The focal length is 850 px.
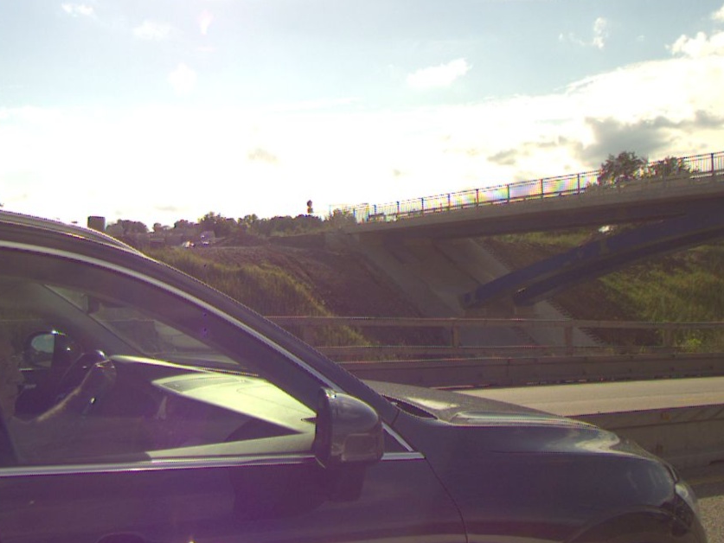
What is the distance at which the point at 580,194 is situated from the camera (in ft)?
164

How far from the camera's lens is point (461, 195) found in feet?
187

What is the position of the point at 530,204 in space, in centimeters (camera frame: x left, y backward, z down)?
(-948, -5262, -376)

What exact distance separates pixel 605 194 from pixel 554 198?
3.28 m

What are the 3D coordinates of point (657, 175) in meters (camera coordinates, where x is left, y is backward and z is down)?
(-14.53, -46.72, -4.63)

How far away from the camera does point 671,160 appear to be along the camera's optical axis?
46184 mm

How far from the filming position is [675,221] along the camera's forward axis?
48759 millimetres

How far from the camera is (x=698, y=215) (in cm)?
4781

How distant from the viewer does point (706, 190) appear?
155 feet

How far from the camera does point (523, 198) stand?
52910 millimetres

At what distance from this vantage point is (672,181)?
45.9 meters

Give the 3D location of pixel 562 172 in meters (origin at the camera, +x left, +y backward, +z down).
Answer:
(-10.91, -51.11, -5.36)

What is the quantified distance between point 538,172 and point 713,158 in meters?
10.2

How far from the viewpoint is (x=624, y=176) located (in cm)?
5116
